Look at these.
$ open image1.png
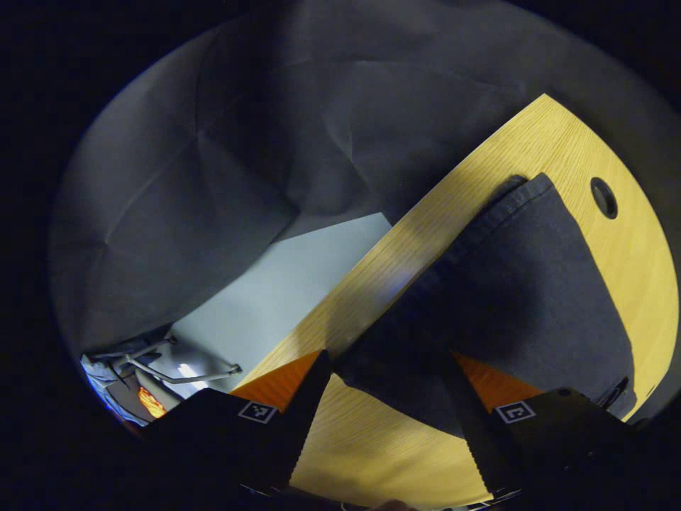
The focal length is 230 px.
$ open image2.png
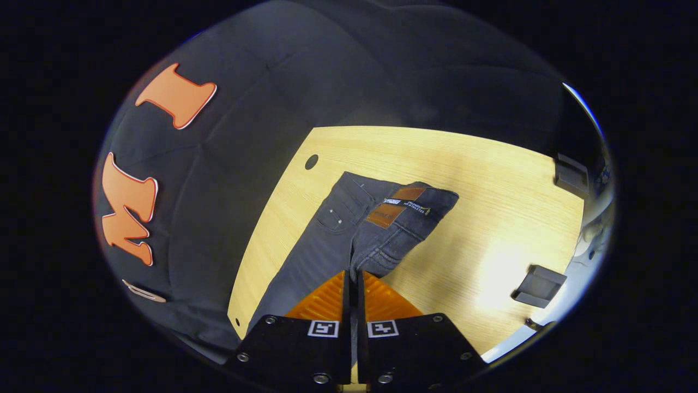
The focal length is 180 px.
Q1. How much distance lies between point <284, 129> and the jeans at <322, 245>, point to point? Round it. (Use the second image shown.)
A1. About 0.44 m

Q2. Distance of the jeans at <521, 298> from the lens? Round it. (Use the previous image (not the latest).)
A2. About 0.12 m

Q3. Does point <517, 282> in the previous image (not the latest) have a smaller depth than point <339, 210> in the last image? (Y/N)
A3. Y

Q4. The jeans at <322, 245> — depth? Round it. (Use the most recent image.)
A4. About 0.32 m

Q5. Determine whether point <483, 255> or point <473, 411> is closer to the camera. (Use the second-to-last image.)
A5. Point <473, 411>

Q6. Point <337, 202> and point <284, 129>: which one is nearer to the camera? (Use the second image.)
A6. Point <337, 202>

